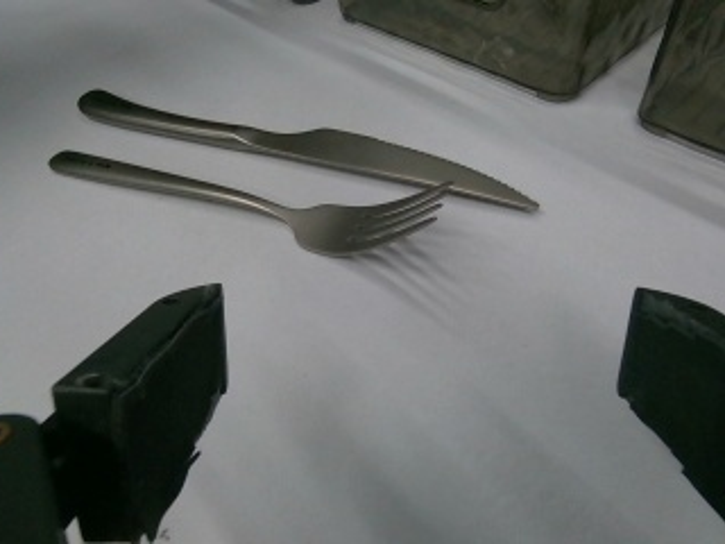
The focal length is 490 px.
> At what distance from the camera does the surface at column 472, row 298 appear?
151 millimetres
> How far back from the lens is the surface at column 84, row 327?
167 millimetres
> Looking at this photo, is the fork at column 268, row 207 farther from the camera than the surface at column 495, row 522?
yep
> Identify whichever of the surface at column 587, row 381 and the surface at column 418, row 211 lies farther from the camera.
the surface at column 418, row 211
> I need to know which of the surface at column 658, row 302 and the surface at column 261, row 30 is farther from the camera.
the surface at column 261, row 30
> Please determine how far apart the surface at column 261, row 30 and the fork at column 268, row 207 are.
154 millimetres
